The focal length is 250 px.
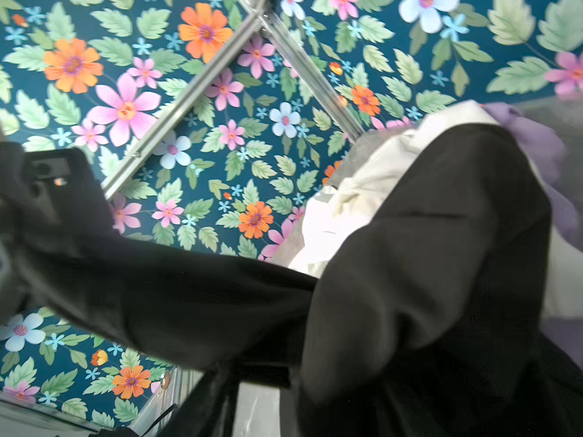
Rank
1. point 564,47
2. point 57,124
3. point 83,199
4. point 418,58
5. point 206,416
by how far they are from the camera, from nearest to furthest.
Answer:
1. point 206,416
2. point 83,199
3. point 564,47
4. point 418,58
5. point 57,124

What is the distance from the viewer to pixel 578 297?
5.94 inches

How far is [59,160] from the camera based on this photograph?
0.14 metres

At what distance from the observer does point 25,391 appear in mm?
593

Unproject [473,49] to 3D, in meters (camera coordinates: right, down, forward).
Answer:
(0.269, -0.235, 0.348)

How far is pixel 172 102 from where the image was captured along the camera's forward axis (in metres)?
0.58

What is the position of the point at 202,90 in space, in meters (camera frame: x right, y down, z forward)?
(-0.209, -0.282, 0.574)

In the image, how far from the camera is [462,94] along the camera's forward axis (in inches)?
16.27

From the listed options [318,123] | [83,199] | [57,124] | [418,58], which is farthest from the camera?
[318,123]

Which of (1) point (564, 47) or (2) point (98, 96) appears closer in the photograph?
(1) point (564, 47)

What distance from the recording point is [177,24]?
55.7 cm

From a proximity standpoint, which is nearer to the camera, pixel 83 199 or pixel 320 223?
pixel 83 199

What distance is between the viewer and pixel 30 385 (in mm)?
594

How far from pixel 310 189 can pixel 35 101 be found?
64.7cm

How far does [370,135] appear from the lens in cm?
62.6

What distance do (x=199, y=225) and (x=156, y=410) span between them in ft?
1.43

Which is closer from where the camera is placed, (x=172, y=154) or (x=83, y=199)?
(x=83, y=199)

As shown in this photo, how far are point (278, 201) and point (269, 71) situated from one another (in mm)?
329

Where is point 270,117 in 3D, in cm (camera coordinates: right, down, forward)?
(-5.6, -26.1, 66.6)

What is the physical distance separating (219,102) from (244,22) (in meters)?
0.18

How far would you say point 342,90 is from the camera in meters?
0.64

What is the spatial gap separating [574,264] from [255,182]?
61.6 cm

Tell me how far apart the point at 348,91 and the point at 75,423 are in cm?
104.5
